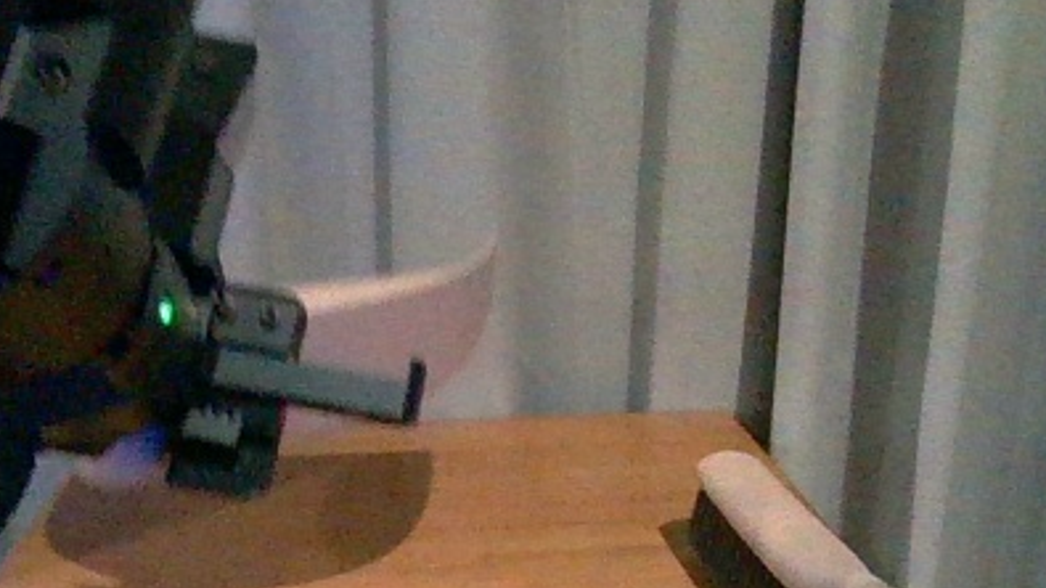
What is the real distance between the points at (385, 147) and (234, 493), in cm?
49.9
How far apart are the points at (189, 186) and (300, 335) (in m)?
0.101
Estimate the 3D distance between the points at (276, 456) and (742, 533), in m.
0.309
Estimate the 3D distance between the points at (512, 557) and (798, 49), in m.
0.379
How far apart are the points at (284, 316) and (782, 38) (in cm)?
51.0
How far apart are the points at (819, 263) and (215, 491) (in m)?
0.565
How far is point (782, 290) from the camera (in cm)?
72.7
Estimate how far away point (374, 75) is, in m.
0.747
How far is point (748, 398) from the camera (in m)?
0.770
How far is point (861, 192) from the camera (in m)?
0.767
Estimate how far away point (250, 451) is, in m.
0.289
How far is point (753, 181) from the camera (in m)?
0.727
